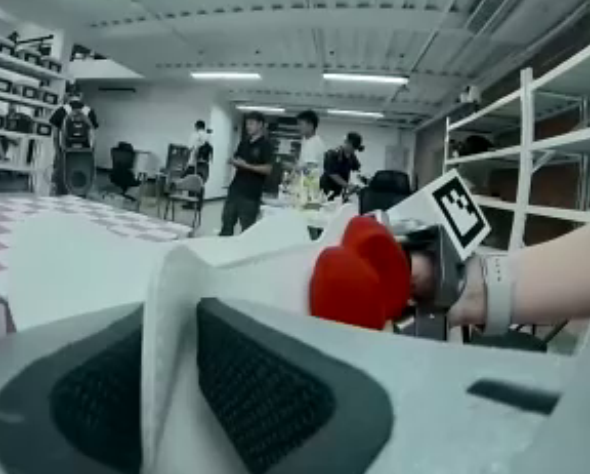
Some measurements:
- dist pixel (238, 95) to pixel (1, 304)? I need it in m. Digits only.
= 5.93
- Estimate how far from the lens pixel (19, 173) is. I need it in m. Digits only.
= 3.25
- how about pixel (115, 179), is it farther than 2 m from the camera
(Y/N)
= Y
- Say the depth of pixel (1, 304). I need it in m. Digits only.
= 0.34
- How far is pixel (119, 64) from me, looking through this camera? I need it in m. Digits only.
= 4.19
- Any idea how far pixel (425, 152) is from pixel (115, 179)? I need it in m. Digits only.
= 6.15
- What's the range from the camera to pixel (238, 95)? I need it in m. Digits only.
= 5.52
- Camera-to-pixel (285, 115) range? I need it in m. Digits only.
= 5.97
